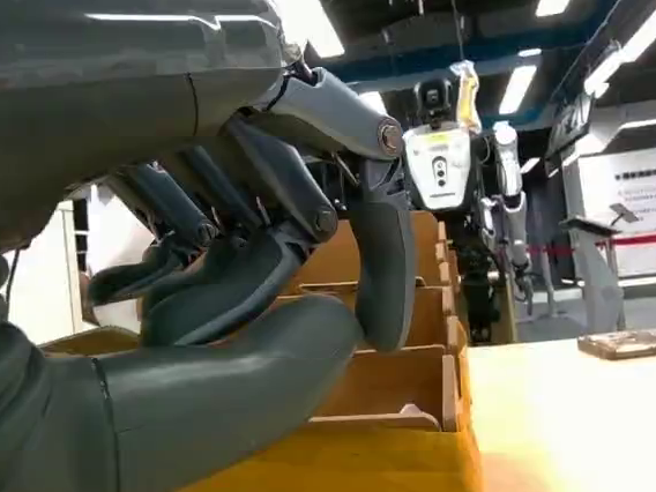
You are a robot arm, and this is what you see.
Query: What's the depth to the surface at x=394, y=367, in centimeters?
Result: About 18.0 centimeters.
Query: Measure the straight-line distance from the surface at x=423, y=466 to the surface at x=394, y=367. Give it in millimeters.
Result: Looks like 43 millimeters.
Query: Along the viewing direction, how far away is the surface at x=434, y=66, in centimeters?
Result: Looks like 350.1 centimeters.
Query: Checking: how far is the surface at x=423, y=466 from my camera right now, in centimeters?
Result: Close to 14.2 centimeters.
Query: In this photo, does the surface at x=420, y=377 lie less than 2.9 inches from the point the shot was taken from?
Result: No.
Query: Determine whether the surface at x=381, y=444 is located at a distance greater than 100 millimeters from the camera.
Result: Yes.
